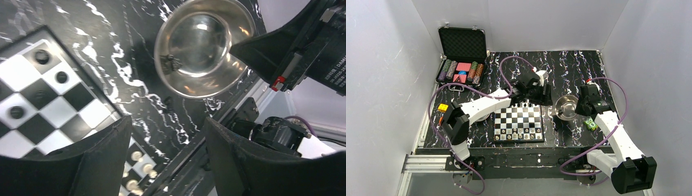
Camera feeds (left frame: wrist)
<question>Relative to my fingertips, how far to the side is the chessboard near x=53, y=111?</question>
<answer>Left: 15.0 cm.</answer>
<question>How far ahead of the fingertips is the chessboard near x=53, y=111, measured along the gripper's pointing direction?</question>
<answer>About 5.2 cm.</answer>
